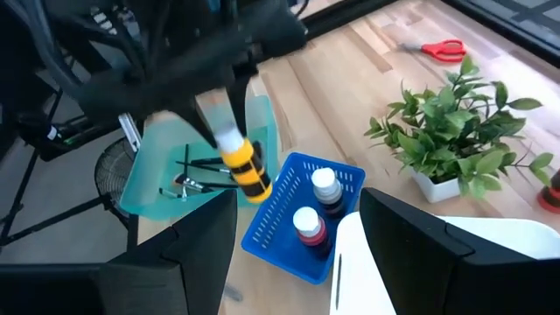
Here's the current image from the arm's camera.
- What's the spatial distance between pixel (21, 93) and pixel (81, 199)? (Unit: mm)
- ~1515 millimeters
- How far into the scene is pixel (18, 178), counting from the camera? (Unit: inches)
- ~89.4 inches
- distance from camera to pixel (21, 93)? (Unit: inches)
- ~102.0 inches
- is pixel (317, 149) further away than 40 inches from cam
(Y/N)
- N
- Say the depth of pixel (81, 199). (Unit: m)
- ~1.897 meters
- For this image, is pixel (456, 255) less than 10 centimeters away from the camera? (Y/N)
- Y
